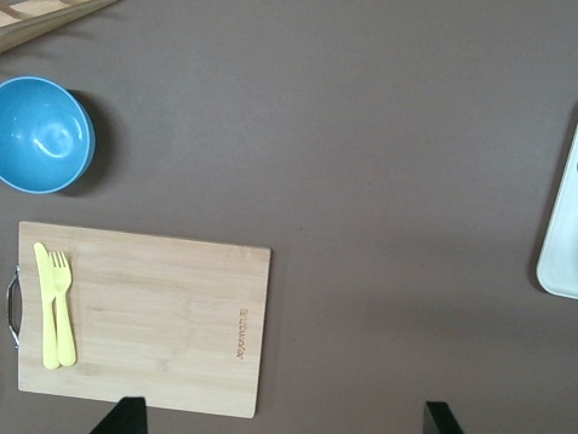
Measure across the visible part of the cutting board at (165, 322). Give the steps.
Real span ≈ 32.5 cm
Opposite edges: (22, 307), (261, 333)
Span in pixels = √((261 - 22)² + (333 - 307)²) = 240 px
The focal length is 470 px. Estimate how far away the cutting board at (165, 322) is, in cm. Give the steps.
Depth = focal length × real span / span in pixels = 470 × 32.5 / 240 = 63.6 cm
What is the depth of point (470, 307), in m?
0.637
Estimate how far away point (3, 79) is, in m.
0.592
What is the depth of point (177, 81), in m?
0.591
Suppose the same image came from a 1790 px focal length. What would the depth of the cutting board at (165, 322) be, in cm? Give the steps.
Depth = focal length × real span / span in pixels = 1790 × 32.5 / 240 = 242.4 cm
